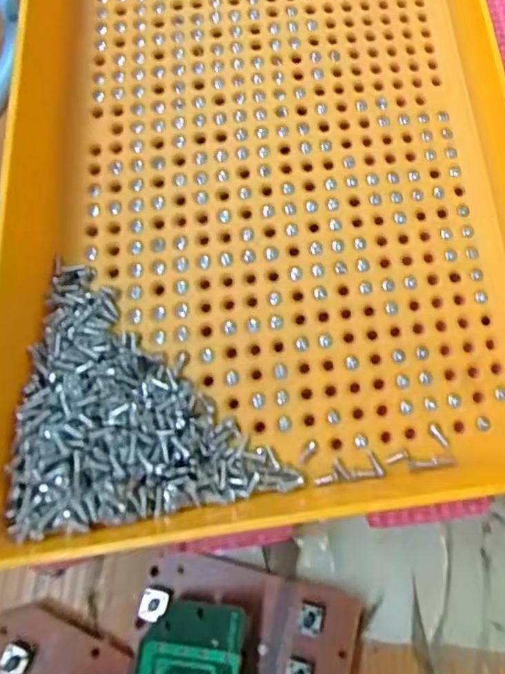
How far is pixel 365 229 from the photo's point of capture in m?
0.170

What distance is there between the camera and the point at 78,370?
0.169 meters

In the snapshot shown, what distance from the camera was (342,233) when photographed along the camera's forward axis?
17.1cm

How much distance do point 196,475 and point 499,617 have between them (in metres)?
0.096

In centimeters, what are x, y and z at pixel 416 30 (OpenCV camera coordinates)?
(6.0, -11.2, 17.3)

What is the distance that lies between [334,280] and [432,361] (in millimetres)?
38

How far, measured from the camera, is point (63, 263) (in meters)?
0.181

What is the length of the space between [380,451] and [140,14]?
17.0cm

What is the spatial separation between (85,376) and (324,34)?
135 millimetres

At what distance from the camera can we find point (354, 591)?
18.0cm

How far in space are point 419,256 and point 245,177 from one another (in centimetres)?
6.3

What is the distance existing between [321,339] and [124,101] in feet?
0.347

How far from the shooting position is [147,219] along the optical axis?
7.14 inches

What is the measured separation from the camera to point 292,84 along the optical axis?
0.580 ft

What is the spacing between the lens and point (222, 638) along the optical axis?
0.173 m

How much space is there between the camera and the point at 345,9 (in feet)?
0.581

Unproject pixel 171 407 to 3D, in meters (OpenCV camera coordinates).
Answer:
(-0.020, 0.015, 0.171)

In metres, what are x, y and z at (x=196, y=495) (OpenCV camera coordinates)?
(-0.012, 0.036, 0.164)
